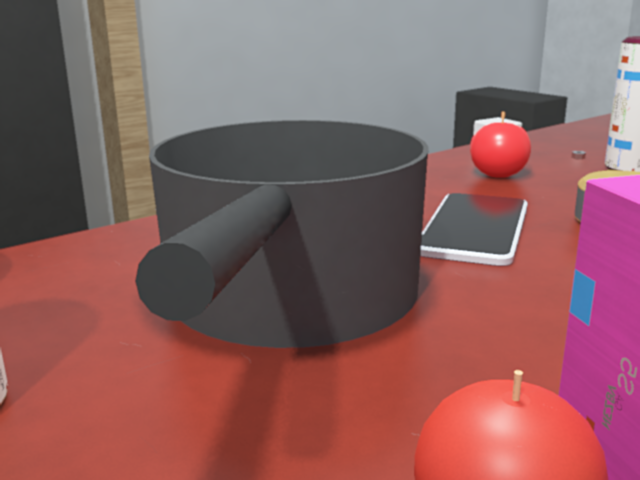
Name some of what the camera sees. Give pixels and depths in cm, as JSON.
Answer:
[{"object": "phone", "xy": [475, 229], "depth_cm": 53.4}]

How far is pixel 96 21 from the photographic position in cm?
238.1

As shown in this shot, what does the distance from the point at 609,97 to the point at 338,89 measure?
41.92 inches

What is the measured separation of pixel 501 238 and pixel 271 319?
0.219 metres

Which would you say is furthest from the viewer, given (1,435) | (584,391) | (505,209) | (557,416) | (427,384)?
(505,209)

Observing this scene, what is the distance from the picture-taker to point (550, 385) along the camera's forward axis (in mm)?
343

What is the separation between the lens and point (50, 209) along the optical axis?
217.9cm

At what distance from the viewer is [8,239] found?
212.3cm

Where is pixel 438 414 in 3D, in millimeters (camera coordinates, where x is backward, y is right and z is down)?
(-237, 41, 60)

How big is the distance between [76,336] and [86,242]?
159 mm

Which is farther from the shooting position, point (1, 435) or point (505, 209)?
point (505, 209)

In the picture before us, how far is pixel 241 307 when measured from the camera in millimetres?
376

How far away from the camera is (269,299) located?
0.370 metres

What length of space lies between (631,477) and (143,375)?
231 millimetres

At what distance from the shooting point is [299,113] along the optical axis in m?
2.742

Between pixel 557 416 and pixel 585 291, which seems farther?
pixel 585 291

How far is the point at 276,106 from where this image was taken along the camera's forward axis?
2709 mm

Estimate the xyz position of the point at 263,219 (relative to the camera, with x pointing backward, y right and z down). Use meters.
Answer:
(-0.268, -0.022, -0.008)
